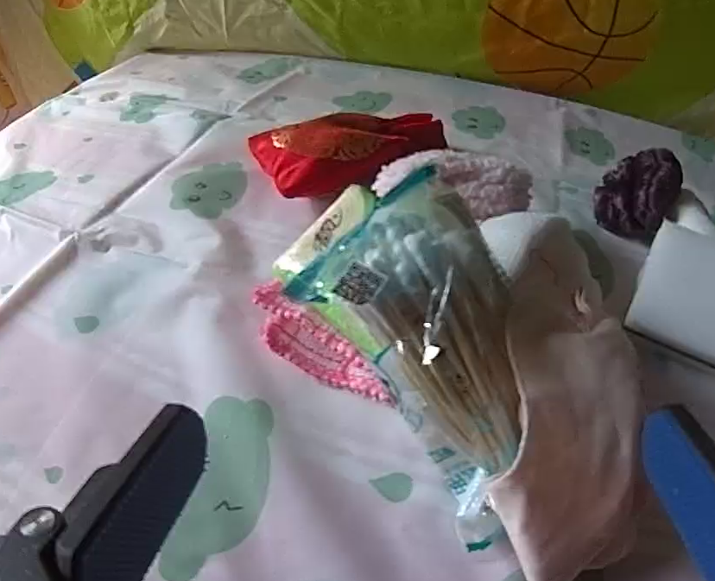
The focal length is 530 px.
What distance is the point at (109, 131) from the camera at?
368 mm.
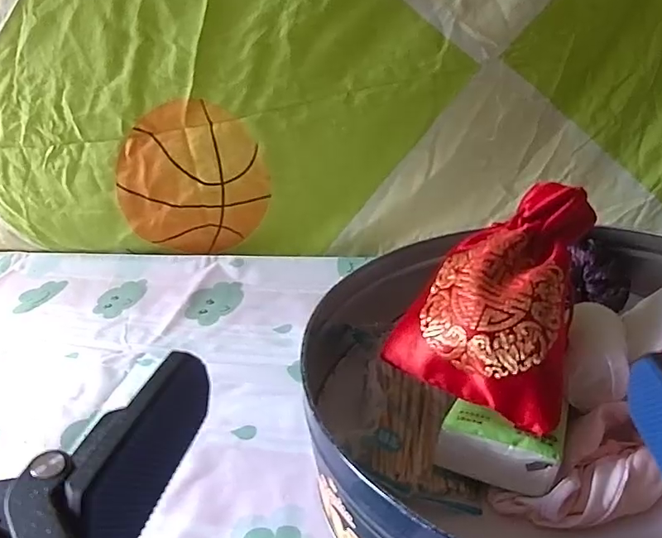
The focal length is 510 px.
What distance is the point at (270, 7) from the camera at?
339 mm.
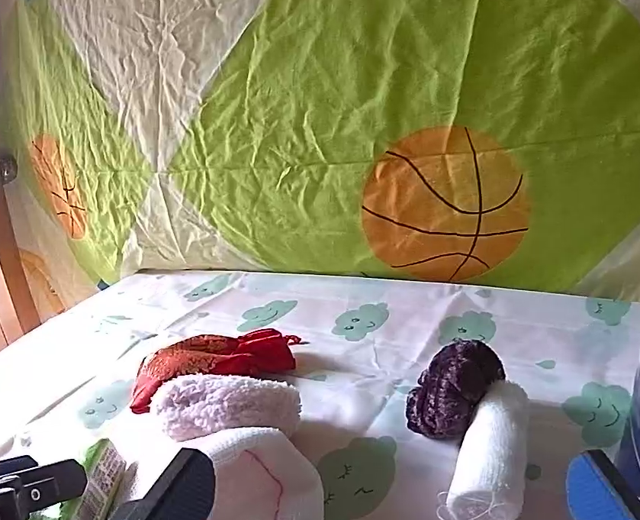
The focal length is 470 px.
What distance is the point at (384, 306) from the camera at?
417 mm.
